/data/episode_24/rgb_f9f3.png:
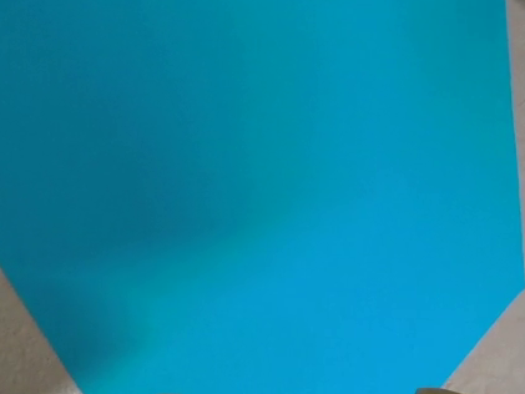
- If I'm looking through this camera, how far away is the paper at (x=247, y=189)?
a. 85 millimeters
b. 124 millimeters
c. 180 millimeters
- b
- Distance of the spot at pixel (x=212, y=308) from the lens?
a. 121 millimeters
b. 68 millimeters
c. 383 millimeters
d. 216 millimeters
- a
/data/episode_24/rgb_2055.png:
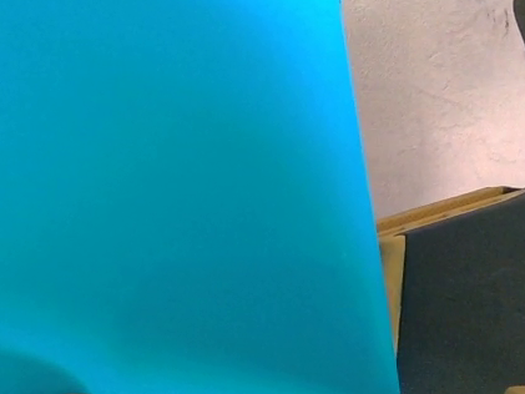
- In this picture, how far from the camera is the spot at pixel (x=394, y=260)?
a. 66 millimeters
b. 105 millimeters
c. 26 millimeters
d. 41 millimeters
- b
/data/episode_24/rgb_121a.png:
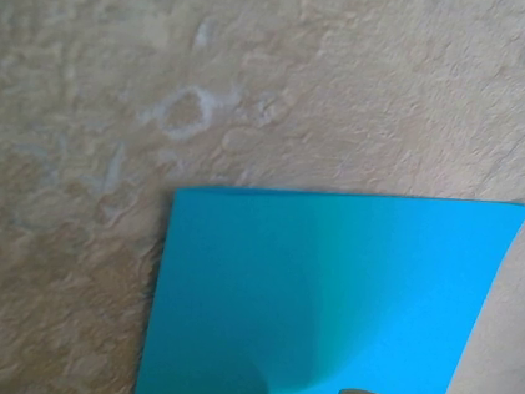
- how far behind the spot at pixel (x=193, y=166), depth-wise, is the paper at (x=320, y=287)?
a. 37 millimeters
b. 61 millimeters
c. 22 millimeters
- c
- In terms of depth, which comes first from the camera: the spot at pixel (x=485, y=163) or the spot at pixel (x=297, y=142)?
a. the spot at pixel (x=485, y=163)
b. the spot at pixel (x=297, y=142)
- b
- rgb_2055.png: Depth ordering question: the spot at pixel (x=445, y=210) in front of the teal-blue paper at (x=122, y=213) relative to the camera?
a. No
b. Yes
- a
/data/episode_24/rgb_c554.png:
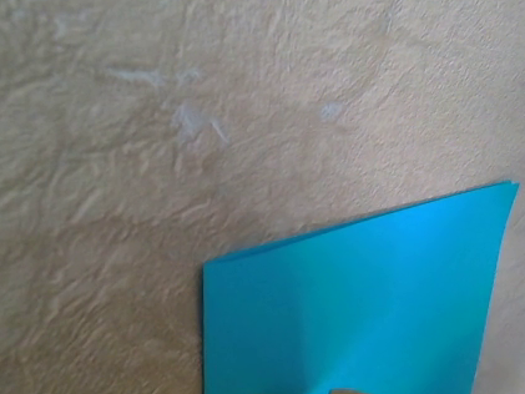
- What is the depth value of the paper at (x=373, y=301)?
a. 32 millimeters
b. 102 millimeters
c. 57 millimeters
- b
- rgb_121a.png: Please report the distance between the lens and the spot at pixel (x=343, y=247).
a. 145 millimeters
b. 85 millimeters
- b
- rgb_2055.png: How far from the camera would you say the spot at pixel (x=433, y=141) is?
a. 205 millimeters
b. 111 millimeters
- a
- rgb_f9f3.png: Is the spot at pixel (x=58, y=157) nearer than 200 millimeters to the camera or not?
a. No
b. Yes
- b
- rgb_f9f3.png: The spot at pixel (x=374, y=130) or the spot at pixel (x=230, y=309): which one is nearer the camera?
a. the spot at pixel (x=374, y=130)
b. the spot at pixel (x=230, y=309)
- b
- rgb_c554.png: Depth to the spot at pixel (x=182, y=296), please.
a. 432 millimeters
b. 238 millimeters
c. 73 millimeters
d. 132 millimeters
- c
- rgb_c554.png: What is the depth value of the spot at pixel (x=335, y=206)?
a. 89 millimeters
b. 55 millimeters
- a
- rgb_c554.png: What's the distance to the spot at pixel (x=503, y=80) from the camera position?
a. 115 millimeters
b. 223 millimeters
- a
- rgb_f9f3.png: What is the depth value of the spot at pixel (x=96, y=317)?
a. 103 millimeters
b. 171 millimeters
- a
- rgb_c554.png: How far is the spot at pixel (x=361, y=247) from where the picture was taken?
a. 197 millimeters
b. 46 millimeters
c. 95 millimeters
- c
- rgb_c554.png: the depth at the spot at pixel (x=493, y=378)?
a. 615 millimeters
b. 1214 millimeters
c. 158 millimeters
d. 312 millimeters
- c
